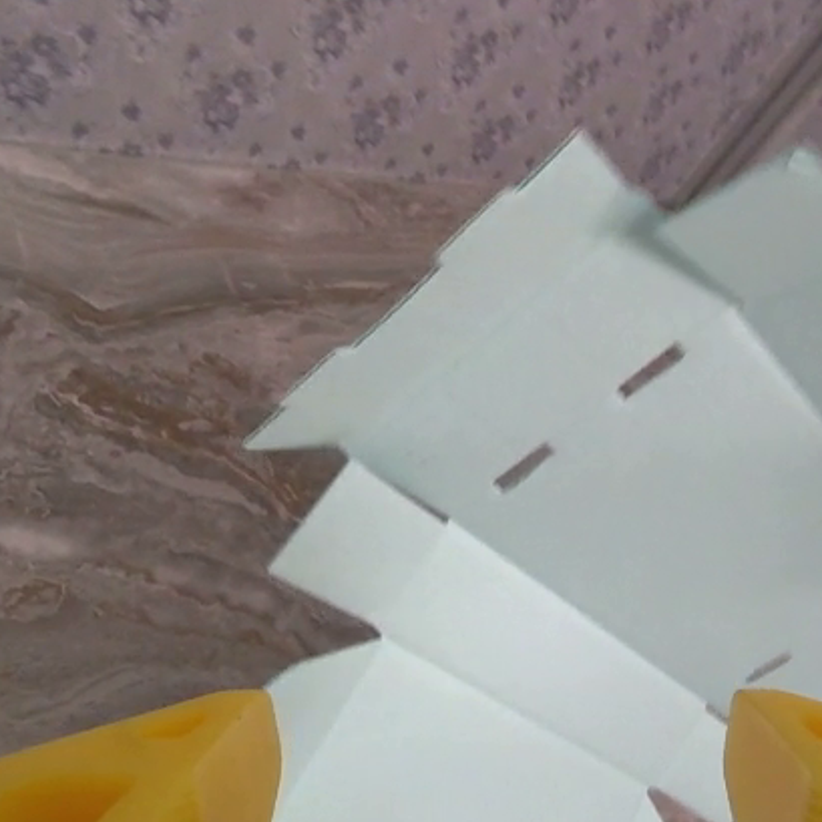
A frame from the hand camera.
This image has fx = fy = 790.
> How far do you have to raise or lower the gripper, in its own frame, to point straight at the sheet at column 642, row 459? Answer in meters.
0.032 m down
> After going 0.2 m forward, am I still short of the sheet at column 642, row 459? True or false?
false
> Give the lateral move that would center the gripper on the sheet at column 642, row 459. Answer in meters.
0.041 m right
